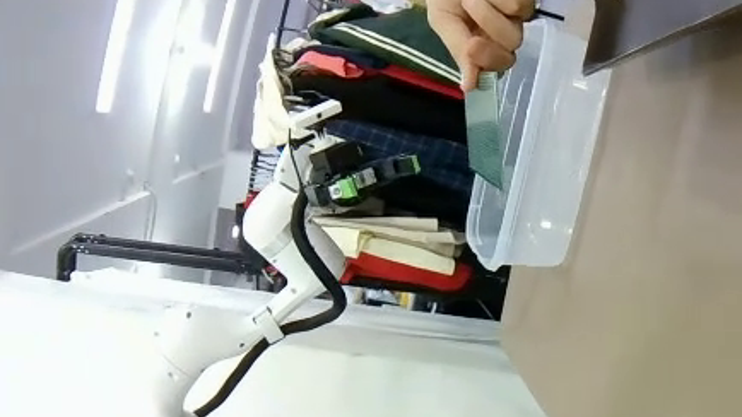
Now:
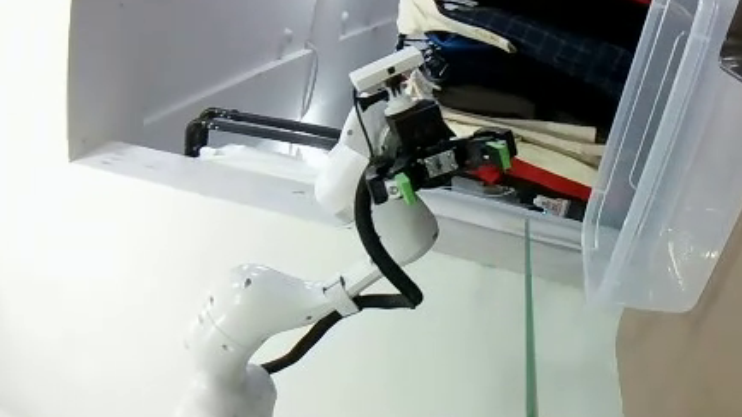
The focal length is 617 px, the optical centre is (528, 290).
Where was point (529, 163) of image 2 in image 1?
[380, 257]
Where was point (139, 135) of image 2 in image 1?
[11, 263]
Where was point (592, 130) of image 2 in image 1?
[434, 221]
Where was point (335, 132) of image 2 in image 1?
[197, 251]
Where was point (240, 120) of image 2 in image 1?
[107, 244]
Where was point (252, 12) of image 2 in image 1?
[100, 150]
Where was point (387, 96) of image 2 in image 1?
[313, 138]
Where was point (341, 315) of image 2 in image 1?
[268, 342]
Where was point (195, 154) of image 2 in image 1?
[67, 279]
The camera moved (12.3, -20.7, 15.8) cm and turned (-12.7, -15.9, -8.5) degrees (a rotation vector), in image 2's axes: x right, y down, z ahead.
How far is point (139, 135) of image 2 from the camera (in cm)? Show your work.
In image 1: (11, 263)
Lens distortion: too large to triangulate
Estimated depth ≈ 217.0 cm
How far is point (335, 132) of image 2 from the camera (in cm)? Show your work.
In image 1: (197, 251)
Lens distortion: too large to triangulate
Estimated depth ≈ 212.7 cm
